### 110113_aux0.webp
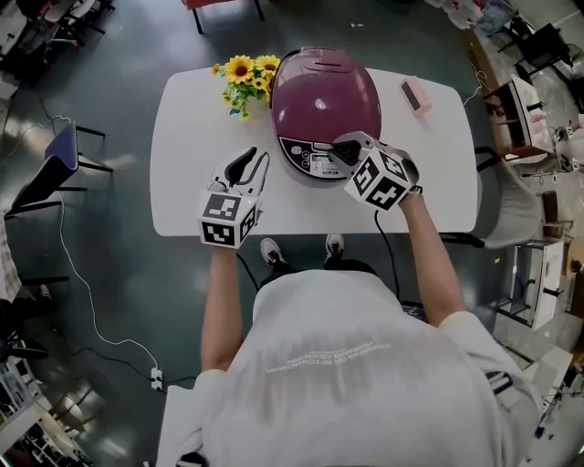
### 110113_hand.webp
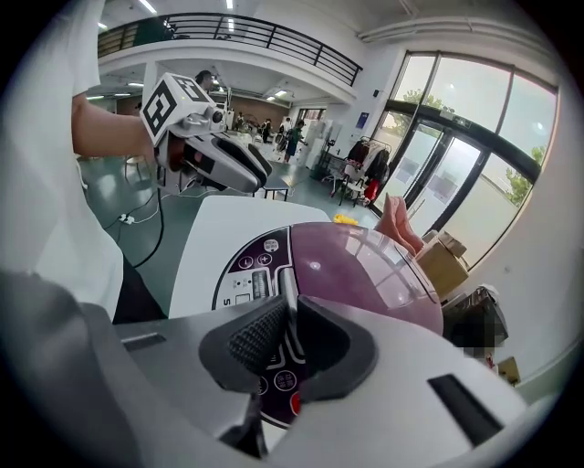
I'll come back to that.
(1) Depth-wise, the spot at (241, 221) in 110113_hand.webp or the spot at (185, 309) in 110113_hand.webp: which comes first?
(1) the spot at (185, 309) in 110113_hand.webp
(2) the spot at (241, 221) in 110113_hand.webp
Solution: 1
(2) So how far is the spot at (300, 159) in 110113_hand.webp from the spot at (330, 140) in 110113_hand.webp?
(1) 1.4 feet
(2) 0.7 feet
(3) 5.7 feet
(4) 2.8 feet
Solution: 3
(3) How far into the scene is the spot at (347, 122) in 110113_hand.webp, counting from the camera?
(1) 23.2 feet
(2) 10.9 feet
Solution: 2
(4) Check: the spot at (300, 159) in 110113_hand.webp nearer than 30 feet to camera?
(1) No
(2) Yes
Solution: 2
